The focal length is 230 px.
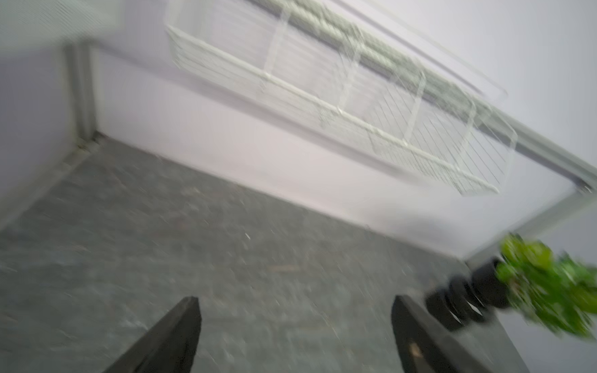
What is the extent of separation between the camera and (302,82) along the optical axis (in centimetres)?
45.6

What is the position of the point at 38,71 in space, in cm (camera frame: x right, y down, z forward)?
(-41.2, -17.1, 34.1)

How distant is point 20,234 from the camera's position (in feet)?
1.032

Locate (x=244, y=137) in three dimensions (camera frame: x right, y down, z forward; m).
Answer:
(-0.129, -0.109, 0.530)

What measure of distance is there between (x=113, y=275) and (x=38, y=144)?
9.95 inches

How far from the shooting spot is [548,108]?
0.519m

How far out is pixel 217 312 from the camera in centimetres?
36.5

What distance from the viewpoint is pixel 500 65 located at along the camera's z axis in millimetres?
462

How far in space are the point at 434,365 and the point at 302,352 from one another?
14.80 inches

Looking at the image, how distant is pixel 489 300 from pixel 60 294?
29.17 inches

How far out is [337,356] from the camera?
1.323 ft

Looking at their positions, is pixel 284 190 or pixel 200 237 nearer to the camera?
pixel 200 237

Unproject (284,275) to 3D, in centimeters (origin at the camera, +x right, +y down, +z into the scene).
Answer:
(-2.9, 16.6, 46.1)

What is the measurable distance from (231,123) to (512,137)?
630 mm

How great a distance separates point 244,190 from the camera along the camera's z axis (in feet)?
1.861

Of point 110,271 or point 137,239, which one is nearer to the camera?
point 110,271

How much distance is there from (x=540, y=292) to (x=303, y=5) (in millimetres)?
585

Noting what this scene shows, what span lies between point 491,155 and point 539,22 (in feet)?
0.869

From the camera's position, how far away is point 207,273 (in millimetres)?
397

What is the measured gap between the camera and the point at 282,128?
1.713 feet

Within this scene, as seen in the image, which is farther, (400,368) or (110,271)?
(400,368)

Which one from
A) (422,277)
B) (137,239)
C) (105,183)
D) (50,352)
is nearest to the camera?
(50,352)

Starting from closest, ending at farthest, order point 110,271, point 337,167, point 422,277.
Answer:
1. point 110,271
2. point 337,167
3. point 422,277
